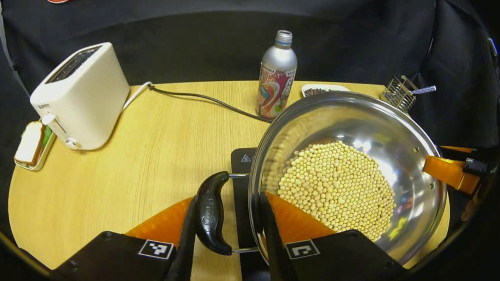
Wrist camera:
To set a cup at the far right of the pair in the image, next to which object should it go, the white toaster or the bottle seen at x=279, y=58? the bottle
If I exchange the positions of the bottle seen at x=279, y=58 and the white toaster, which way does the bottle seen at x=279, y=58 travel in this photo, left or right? left
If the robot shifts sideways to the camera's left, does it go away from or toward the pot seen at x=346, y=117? away from
